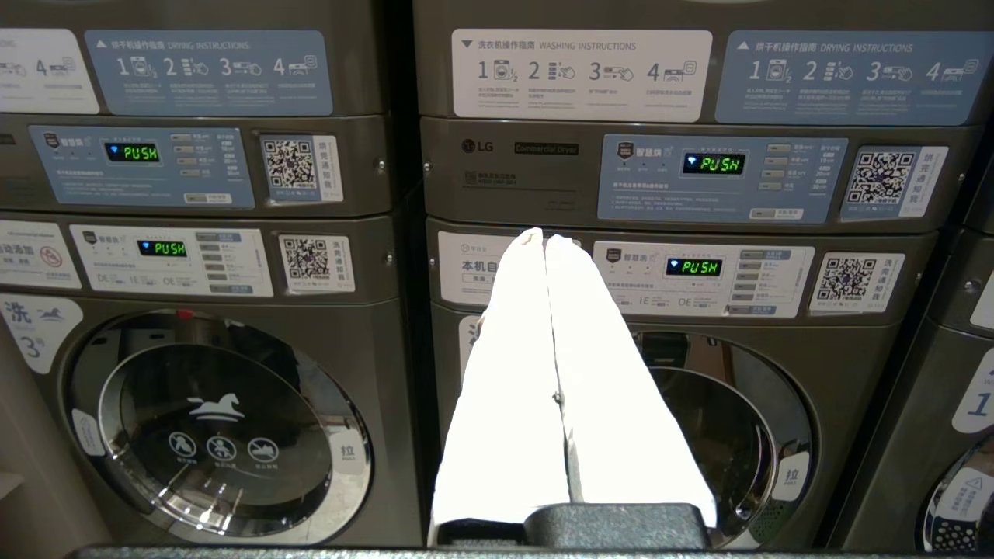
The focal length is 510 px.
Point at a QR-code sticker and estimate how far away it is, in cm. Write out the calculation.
Position in the image: (315, 253)
Edges: (284, 264), (351, 263)
Span in the image = √((351 − 284)² + (264 − 263)²) = 67 px
True span ≈ 9.5 cm
Depth = focal length × true span ÷ span in the image = 510 × 9.5 ÷ 67 = 72.3 cm
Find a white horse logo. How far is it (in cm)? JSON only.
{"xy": [215, 410], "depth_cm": 86.6}
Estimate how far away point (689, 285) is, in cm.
67.2
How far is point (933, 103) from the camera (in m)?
0.566
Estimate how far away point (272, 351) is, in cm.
79.4
